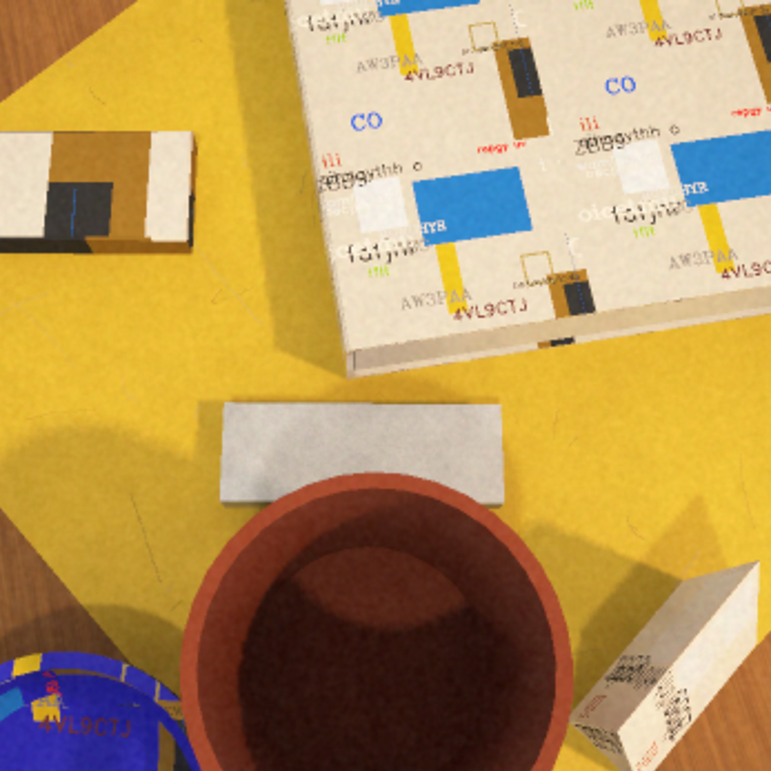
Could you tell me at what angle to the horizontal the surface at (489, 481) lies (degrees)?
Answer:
0
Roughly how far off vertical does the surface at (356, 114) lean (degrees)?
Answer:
90
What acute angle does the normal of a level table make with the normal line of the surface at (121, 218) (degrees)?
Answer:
0
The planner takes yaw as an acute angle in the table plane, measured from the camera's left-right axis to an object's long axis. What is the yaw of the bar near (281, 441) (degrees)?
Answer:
0
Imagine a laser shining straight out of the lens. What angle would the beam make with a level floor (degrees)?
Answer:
73
